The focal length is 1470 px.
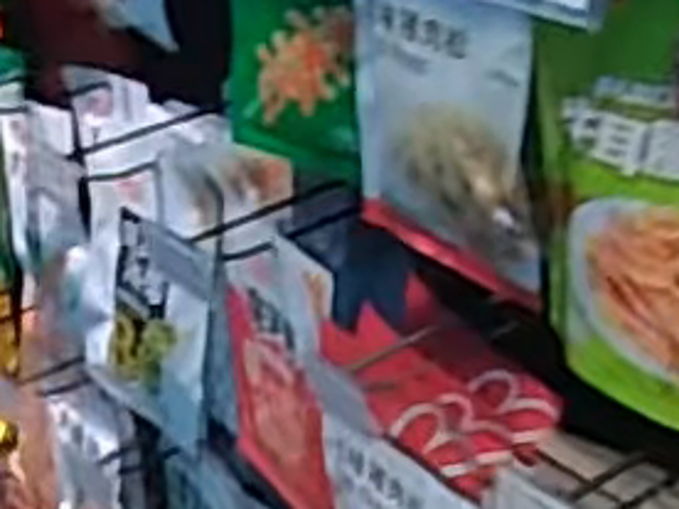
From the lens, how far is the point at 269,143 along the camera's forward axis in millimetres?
1096

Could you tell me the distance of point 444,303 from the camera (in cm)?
101.6

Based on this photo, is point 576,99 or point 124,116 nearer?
point 576,99

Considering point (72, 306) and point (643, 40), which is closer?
point (643, 40)

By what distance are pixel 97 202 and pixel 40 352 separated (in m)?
0.51

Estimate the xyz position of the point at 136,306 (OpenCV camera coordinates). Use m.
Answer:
(-0.177, 0.045, 1.280)

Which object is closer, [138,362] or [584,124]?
[584,124]

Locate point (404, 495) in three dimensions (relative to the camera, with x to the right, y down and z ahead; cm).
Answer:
(4.3, 16.0, 98.2)

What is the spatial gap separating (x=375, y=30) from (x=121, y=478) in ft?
2.36

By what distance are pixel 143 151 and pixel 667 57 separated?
1.893 ft

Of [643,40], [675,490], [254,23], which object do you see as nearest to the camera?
[643,40]

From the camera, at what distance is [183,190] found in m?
1.19

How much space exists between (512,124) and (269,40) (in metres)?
0.27

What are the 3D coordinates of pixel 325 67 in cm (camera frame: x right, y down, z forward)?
(-0.9, -13.0, 102.3)

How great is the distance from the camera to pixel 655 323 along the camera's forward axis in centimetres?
78.2

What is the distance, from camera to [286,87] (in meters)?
1.05

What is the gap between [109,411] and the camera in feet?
4.77

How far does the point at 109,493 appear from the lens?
1473mm

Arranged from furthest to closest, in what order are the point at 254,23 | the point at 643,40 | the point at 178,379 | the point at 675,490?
1. the point at 178,379
2. the point at 254,23
3. the point at 675,490
4. the point at 643,40

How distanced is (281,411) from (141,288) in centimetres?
18.9

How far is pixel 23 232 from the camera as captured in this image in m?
1.39

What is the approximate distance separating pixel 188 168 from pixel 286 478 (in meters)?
0.26

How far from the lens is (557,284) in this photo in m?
0.86
